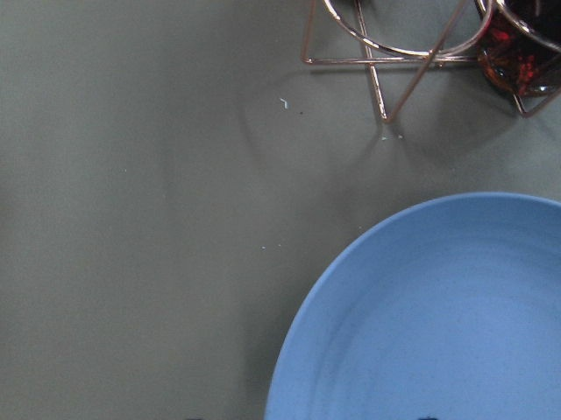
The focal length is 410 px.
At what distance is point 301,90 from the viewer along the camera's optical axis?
24.3cm

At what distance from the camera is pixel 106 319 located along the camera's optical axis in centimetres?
19.0

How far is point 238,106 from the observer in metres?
0.235

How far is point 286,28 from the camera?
25.8cm

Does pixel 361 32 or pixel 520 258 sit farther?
pixel 361 32

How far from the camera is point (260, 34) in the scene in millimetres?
255

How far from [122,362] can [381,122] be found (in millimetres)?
188

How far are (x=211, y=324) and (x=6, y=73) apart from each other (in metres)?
0.183

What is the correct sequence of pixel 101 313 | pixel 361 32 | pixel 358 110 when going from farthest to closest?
pixel 361 32 > pixel 358 110 > pixel 101 313

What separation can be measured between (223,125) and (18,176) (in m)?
0.109

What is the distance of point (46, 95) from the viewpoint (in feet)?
0.742

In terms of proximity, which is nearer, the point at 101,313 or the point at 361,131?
the point at 101,313

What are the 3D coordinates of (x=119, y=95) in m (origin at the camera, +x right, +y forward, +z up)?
(-0.091, 0.231, 0.066)

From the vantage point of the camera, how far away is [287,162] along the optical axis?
22.6 cm

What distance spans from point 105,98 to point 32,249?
0.091 m

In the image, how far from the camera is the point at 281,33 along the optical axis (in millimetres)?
256

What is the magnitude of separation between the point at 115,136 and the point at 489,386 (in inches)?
8.97

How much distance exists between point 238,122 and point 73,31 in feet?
0.379

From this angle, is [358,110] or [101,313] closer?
[101,313]

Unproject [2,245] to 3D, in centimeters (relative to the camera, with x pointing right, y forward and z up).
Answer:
(-13.5, 19.7, -1.6)

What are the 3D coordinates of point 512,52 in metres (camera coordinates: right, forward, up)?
(0.131, 0.231, 0.091)

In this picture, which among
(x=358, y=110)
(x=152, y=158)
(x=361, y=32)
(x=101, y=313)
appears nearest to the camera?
(x=101, y=313)

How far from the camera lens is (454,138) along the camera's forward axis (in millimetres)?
242
